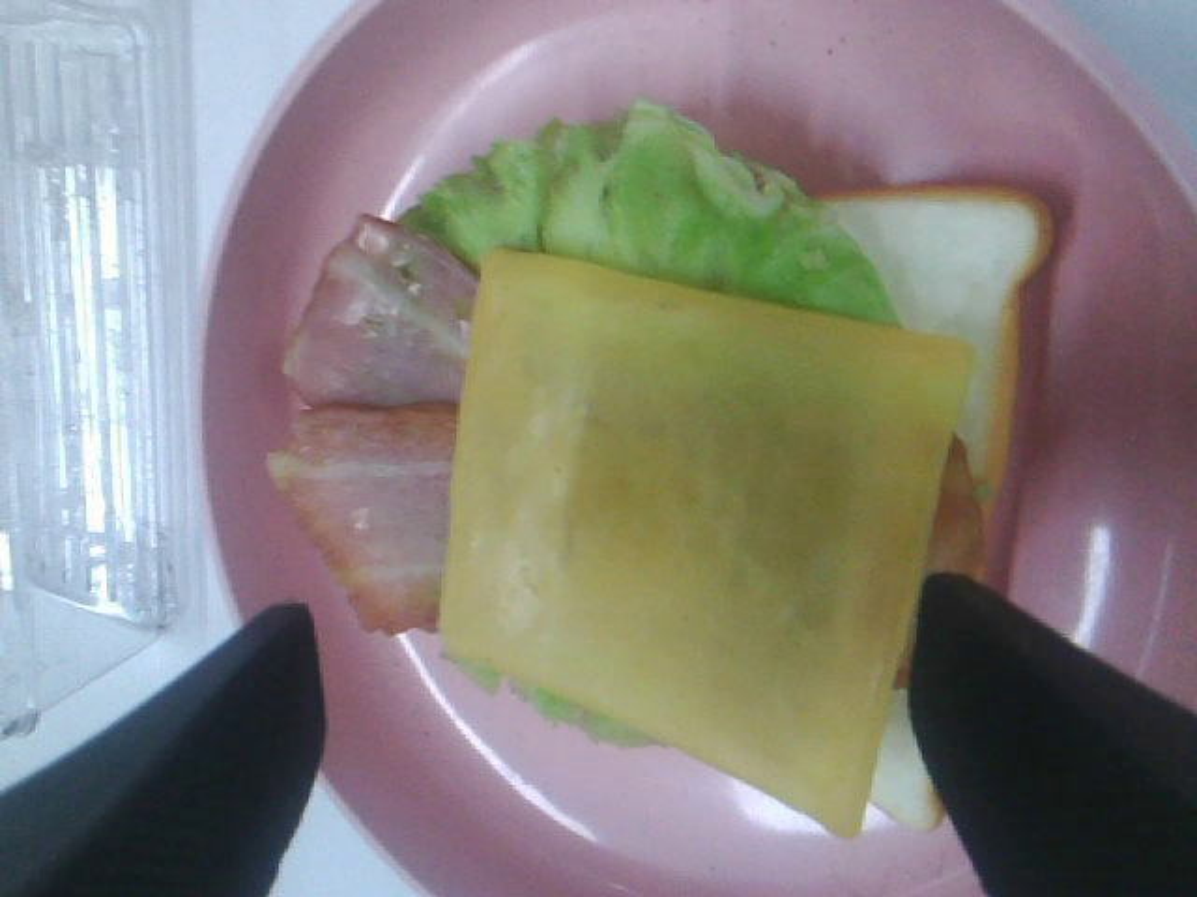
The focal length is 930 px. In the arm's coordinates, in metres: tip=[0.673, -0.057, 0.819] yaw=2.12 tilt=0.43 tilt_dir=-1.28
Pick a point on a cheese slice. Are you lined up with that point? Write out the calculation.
Cheese slice: pixel (696, 471)
Spot straight below the gripper: (690, 548)
Offset right in the image ≈ 0.000 m
Offset up in the image ≈ 0.013 m
Image right, in the arm's axes = (cos(yaw), sin(yaw)) = (cos(2.12), sin(2.12)) = (-0.522, 0.853)
Image up, in the arm's axes = (-sin(yaw), cos(yaw)) = (-0.853, -0.522)
Move = offset right · image right + offset up · image up = 0.000 · (-0.522, 0.853) + 0.013 · (-0.853, -0.522) = (-0.011, -0.007) m
New position = tip + move = (0.673, -0.057) + (-0.011, -0.007) = (0.662, -0.064) m
Length of the move = √((-0.011)² + (-0.007)²) = 0.013 m
Lined up (within 0.02 m)? 0.013 < 0.02, so yes
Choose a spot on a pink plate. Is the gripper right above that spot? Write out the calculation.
Pink plate: pixel (850, 94)
Spot straight below the gripper: (690, 548)
Offset right in the image ≈ 0.015 m
Offset up in the image ≈ 0.074 m
Image right, in the arm's axes = (cos(yaw), sin(yaw)) = (cos(2.12), sin(2.12)) = (-0.522, 0.853)
Image up, in the arm's axes = (-sin(yaw), cos(yaw)) = (-0.853, -0.522)
Move = offset right · image right + offset up · image up = 0.015 · (-0.522, 0.853) + 0.074 · (-0.853, -0.522) = (-0.071, -0.026) m
New position = tip + move = (0.673, -0.057) + (-0.071, -0.026) = (0.602, -0.083) m
Length of the move = √((-0.071)² + (-0.026)²) = 0.076 m
Lined up (within 0.02 m)? 0.076 ≥ 0.02, so no
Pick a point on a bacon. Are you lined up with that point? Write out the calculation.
Bacon: pixel (363, 471)
Spot straight below the gripper: (690, 548)
Offset right in the image ≈ -0.069 m
Offset up in the image ≈ 0.002 m
Image right, in the arm's axes = (cos(yaw), sin(yaw)) = (cos(2.12), sin(2.12)) = (-0.522, 0.853)
Image up, in the arm's axes = (-sin(yaw), cos(yaw)) = (-0.853, -0.522)
Move = offset right · image right + offset up · image up = -0.069 · (-0.522, 0.853) + 0.002 · (-0.853, -0.522) = (0.034, -0.060) m
New position = tip + move = (0.673, -0.057) + (0.034, -0.060) = (0.707, -0.117) m
Length of the move = √(0.034² + (-0.060)²) = 0.069 m
Lined up (within 0.02 m)? 0.069 ≥ 0.02, so no
